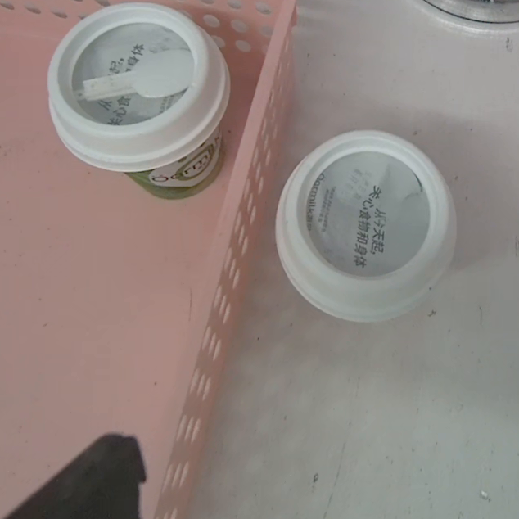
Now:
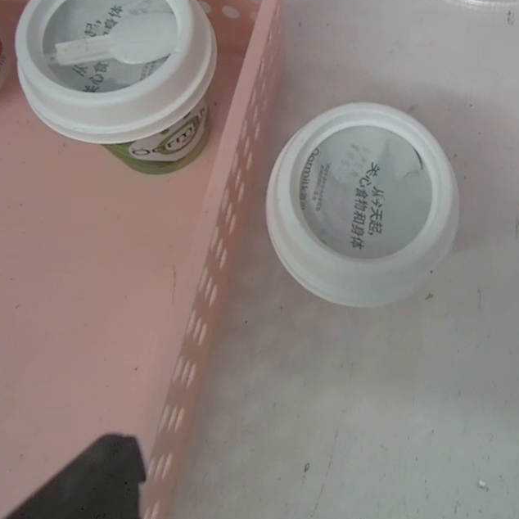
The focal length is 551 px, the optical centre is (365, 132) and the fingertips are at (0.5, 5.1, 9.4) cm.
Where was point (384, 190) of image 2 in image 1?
[386, 212]
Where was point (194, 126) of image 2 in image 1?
[209, 154]
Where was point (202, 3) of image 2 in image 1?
[216, 39]
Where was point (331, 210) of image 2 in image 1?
[336, 231]
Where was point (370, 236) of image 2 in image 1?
[372, 255]
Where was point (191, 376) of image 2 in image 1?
[207, 390]
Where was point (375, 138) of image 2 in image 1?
[377, 163]
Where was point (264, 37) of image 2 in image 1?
[274, 70]
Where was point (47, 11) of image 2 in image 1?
[76, 51]
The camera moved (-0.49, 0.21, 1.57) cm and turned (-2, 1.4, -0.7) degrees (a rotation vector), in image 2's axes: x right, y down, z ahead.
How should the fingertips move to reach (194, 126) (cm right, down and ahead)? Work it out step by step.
In image 1: (209, 154)
Lens distortion: small
Without the rotation = (209, 154) rotated by (2, -1.4, 0.7) degrees = (194, 133)
Shift in y = 133 - 126 = 7 px, too small to triangulate
Estimated depth ≈ 24.7 cm
Right of the camera = (x - centre x) * depth / focal length = (194 - 365) * 24.7 / 551 = -7.7 cm
Down from the camera = (y - centre y) * depth / focal length = (126 - 132) * 24.7 / 551 = -0.3 cm
From the fingertips = (right, down, depth) - fingertips = (-7.7, -0.3, 24.7) - (0.5, 5.1, 9.4) = (-8.2, -5.4, 15.3) cm
Between the fingers? no
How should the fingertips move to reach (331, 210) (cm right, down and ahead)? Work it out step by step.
In image 1: (336, 231)
Lens distortion: small
Without the rotation = (336, 231) rotated by (2, -1.4, 0.7) degrees = (322, 211)
Shift in x = 322 - 331 = -9 px, too small to triangulate
Estimated depth ≈ 19.9 cm
Right of the camera ≈ -1.2 cm
Down from the camera ≈ 2.6 cm
From the fingertips = (right, down, depth) - fingertips = (-1.2, 2.6, 19.9) - (0.5, 5.1, 9.4) = (-1.7, -2.5, 10.5) cm
Between the fingers? no
